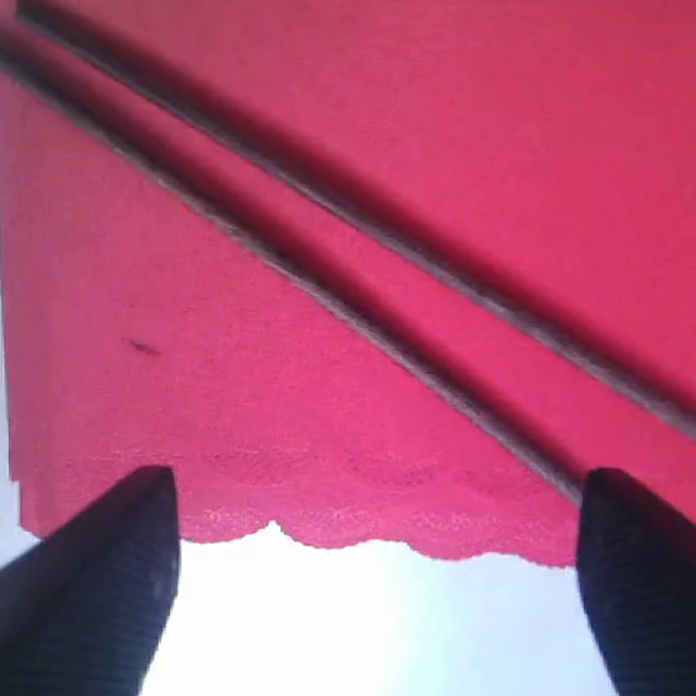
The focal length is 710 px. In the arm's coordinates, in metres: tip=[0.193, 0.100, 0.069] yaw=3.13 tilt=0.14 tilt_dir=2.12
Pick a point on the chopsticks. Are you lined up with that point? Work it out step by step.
Chopsticks: pixel (352, 217)
Where the gripper would land: (357, 313)
Offset right in the picture ≈ -0.001 m
Offset up in the picture ≈ 0.027 m
Picture right, in the arm's axes = (cos(yaw), sin(yaw)) = (cos(3.13), sin(3.13)) = (-1.000, 0.012)
Picture up, in the arm's axes = (-sin(yaw), cos(yaw)) = (-0.012, -1.000)
Move = offset right × picture right + offset up × picture up = -0.001 × (-1.000, 0.012) + 0.027 × (-0.012, -1.000) = (0.001, -0.027) m
Goal = tip + move = (0.193, 0.100) + (0.001, -0.027) = (0.194, 0.073) m
Distance to move = √(0.001² + (-0.027)²) = 0.027 m
Lined up (within 0.02 m)? 0.027 ≥ 0.02, so no
